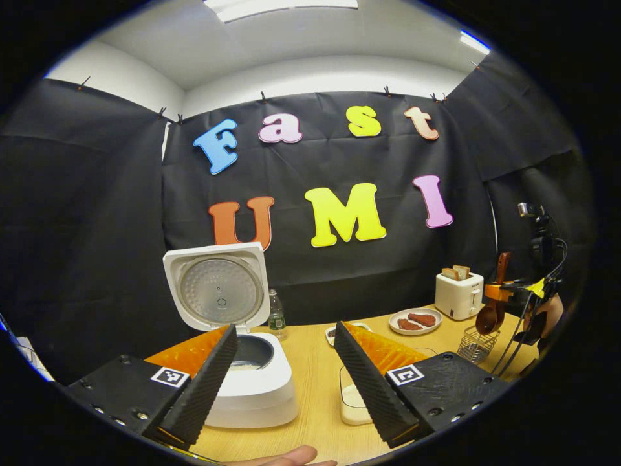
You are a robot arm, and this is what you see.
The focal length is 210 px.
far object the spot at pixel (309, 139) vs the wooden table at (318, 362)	the spot at pixel (309, 139)
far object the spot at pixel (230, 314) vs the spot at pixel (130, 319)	the spot at pixel (130, 319)
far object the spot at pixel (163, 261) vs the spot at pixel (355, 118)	the spot at pixel (355, 118)
